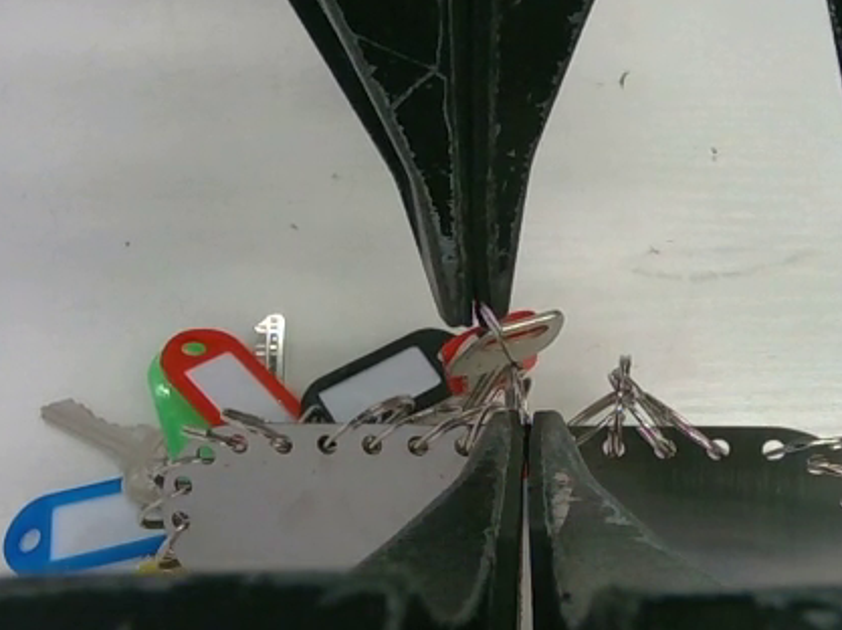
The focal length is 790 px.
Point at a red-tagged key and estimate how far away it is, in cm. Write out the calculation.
Location: (215, 372)
Edges: (199, 413), (255, 358)
Apparent size = √((255 - 199)² + (413 - 358)²) = 78 px
Real size ≈ 2.0 cm
Depth = focal length · real size / apparent size = 790 · 2.0 / 78 = 20.3 cm
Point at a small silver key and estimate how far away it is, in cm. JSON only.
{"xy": [134, 447], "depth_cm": 20.9}
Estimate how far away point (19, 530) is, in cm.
20.0
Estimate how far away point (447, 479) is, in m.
0.161
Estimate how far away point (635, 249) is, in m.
0.232
